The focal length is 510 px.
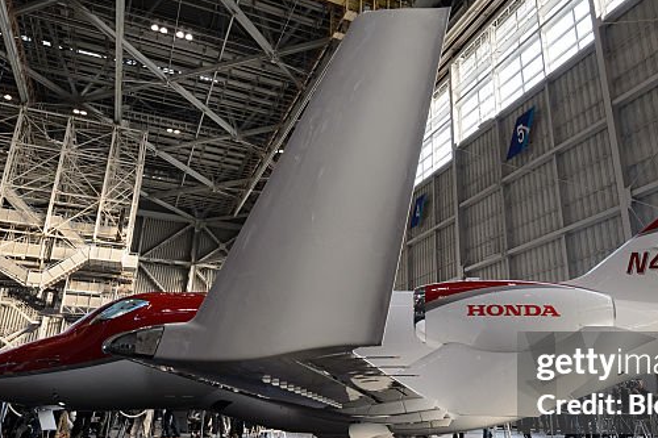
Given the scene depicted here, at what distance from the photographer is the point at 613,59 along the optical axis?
14.8 meters

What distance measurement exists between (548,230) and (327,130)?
53.9 ft

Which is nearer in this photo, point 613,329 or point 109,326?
point 613,329

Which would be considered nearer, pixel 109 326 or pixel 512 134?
pixel 109 326

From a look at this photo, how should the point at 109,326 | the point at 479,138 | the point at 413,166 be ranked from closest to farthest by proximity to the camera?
1. the point at 413,166
2. the point at 109,326
3. the point at 479,138

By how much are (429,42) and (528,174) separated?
57.0 feet

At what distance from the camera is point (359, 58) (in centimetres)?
181

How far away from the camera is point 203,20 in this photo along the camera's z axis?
62.1ft

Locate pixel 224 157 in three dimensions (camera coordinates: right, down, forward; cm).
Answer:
(-488, -298, 2591)

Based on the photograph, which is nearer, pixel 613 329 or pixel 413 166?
pixel 413 166

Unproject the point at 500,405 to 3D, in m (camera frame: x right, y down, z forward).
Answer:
(1.83, 1.97, 5.13)

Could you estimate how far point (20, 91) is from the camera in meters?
19.8

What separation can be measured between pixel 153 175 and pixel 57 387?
22.2 meters

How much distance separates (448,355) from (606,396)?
725 centimetres

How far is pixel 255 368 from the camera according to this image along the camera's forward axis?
2624mm

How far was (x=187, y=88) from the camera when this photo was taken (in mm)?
21397

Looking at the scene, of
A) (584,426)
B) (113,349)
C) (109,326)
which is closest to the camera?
(113,349)

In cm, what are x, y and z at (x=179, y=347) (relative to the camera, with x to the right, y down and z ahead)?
(-57, 51, 208)

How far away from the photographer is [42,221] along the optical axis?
19.5 meters

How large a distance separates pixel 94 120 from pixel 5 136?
2.99 m

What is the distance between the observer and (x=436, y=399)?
5.17 metres

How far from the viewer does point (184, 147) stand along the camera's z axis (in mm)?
23427

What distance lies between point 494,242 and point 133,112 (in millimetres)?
15997
